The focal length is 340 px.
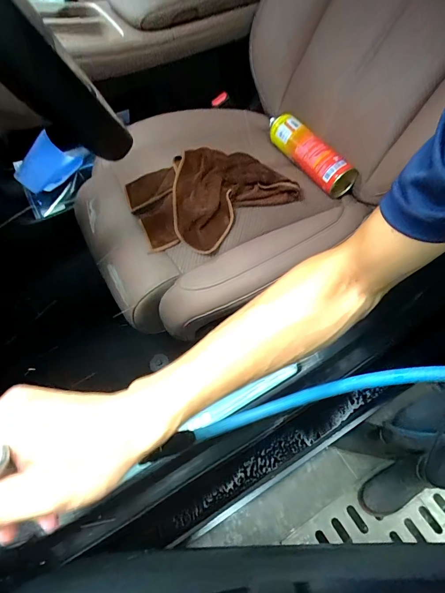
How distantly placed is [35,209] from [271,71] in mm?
669

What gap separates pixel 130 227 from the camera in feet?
1.975

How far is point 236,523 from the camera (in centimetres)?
100.9

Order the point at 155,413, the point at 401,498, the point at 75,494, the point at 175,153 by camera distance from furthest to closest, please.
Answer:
the point at 401,498 → the point at 175,153 → the point at 155,413 → the point at 75,494

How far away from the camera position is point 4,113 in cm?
31.2

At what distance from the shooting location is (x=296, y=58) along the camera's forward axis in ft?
2.494

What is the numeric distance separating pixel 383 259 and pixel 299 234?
0.342m

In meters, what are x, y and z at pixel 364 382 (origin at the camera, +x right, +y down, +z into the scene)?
(0.133, 0.081, 0.322)

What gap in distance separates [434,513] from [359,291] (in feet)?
3.478

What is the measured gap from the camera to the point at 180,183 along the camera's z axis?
2.063 ft

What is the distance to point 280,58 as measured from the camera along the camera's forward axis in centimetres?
74.2

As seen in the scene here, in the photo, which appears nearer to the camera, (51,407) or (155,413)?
(51,407)

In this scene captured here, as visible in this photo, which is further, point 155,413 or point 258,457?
point 258,457

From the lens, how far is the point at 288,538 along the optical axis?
0.973 meters

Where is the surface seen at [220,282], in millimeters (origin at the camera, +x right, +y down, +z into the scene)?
(-3, -22, 548)

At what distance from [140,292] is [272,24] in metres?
0.605

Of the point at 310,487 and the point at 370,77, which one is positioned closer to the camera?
the point at 370,77

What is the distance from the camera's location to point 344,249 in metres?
0.310

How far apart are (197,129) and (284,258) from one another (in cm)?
42.1

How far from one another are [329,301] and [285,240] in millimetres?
333

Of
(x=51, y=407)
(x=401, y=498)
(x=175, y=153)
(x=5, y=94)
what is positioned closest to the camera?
(x=51, y=407)

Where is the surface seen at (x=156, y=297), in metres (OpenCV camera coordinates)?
(-0.111, 0.001, 0.583)

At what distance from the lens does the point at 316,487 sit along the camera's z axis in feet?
3.451
